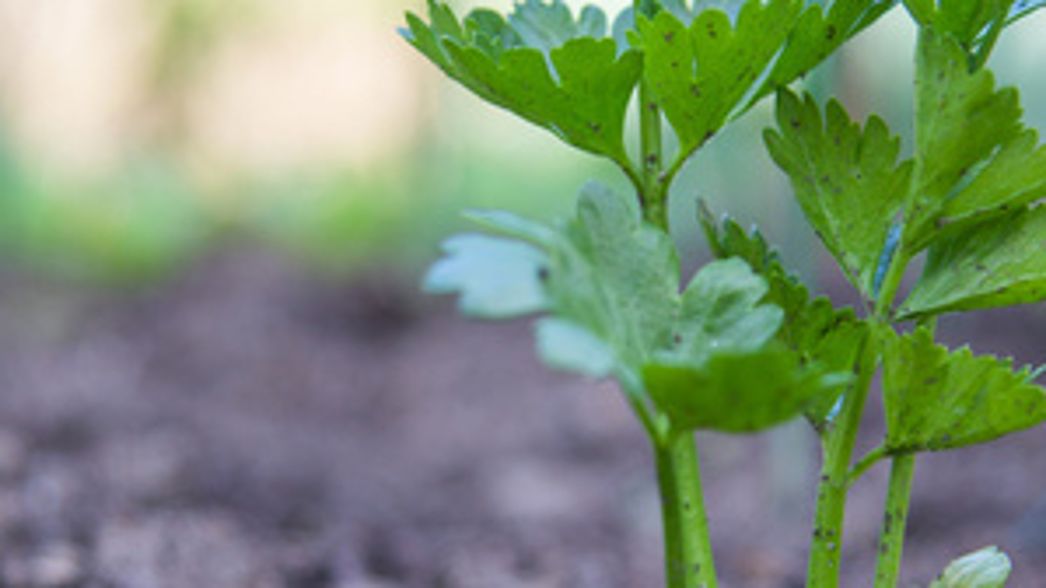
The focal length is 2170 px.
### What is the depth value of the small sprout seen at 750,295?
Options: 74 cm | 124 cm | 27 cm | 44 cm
27 cm

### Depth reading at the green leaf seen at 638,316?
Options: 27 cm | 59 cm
27 cm

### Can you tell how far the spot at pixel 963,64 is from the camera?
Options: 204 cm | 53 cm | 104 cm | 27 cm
27 cm

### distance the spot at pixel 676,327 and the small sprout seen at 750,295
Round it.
1 cm.

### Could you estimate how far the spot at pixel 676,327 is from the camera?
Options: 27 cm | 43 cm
27 cm

